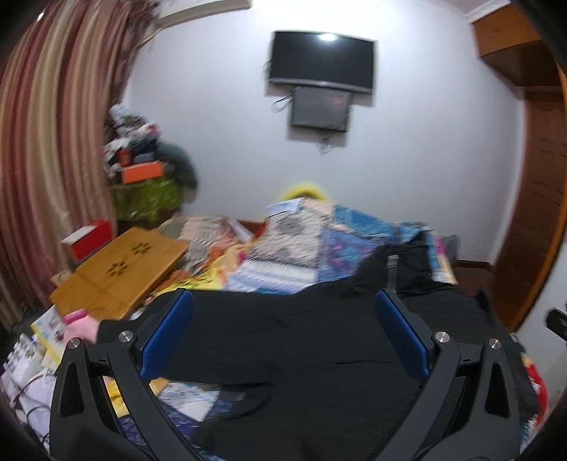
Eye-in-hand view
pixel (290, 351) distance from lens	35.3 centimetres.
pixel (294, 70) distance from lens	116.4 centimetres.
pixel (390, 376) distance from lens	25.6 centimetres.
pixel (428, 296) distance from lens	40.7 centimetres.
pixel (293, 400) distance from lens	25.0 centimetres.
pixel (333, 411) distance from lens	21.5 centimetres.
